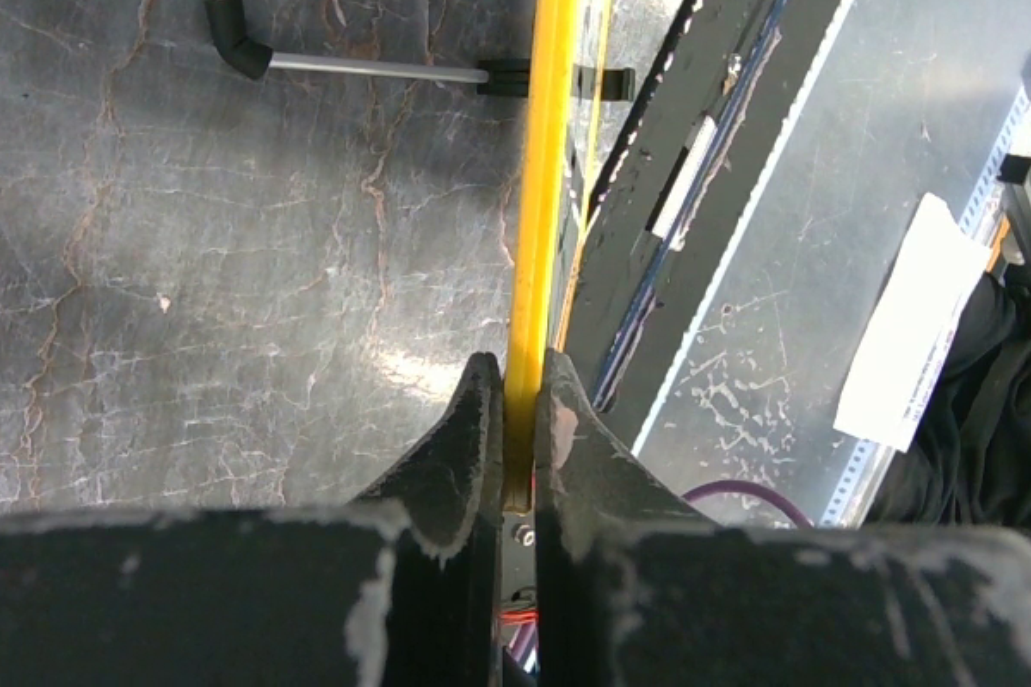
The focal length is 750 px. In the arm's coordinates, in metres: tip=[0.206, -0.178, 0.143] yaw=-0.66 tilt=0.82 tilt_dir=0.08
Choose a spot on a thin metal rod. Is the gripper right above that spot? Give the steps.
Thin metal rod: at (283, 62)
Where the gripper would land: (264, 215)
Error right in the image ≈ 0.011 m
Error up in the image ≈ 0.049 m
Image right, in the arm's axes = (cos(yaw), sin(yaw)) = (cos(-0.66), sin(-0.66)) = (0.790, -0.613)
Image up, in the arm's axes = (-sin(yaw), cos(yaw)) = (0.613, 0.790)
Move = error right × image right + error up × image up = 0.011 × (0.790, -0.613) + 0.049 × (0.613, 0.790) = (0.039, 0.032) m
New position = tip + move = (0.206, -0.178) + (0.039, 0.032) = (0.245, -0.146) m
Length of the move = √(0.039² + 0.032²) = 0.050 m
Lined up (within 0.02 m)? 0.050 ≥ 0.02, so no
